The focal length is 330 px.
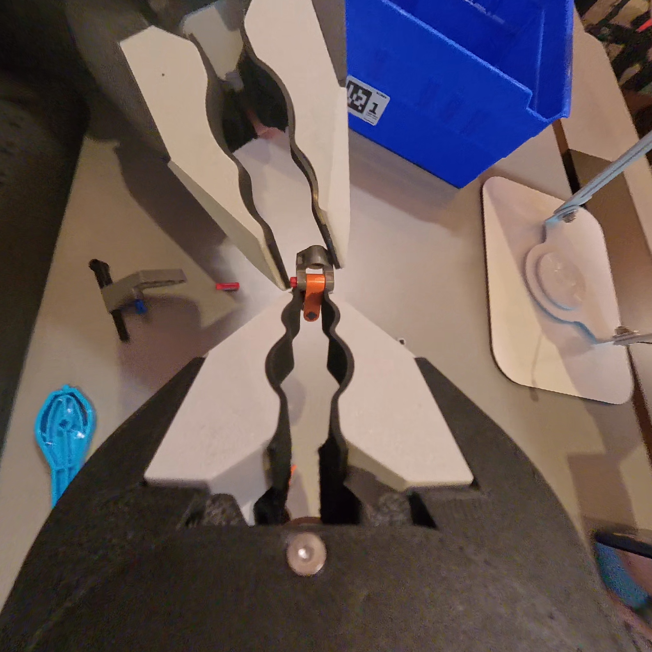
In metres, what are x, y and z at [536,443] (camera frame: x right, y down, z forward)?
(0.176, 0.100, 0.289)

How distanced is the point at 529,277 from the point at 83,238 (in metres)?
0.379

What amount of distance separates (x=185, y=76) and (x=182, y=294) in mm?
136

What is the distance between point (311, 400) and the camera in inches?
9.13

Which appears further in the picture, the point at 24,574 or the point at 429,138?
the point at 429,138

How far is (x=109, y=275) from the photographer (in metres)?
0.206

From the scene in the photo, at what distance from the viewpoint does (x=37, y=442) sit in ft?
0.561

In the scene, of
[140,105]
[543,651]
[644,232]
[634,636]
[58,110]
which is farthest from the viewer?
[644,232]

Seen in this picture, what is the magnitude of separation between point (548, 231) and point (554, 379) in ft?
0.531

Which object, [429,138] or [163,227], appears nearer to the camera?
[163,227]

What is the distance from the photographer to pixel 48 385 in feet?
0.591

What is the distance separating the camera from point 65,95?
8.59 inches

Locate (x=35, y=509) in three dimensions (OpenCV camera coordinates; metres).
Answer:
(-0.151, 0.095, 0.163)

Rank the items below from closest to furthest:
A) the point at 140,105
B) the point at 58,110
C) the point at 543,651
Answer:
the point at 543,651 → the point at 140,105 → the point at 58,110

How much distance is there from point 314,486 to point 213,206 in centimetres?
18.0

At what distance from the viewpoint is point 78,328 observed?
0.193 meters

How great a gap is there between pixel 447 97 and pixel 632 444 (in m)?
0.356

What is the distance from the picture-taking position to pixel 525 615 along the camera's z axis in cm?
4.5

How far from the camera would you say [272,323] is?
0.108 metres

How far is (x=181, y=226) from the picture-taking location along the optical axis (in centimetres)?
23.5

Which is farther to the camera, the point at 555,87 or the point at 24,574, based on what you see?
the point at 555,87

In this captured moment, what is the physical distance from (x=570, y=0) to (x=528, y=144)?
5.02 inches

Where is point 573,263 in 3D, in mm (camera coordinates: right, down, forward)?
(256, -65, 359)
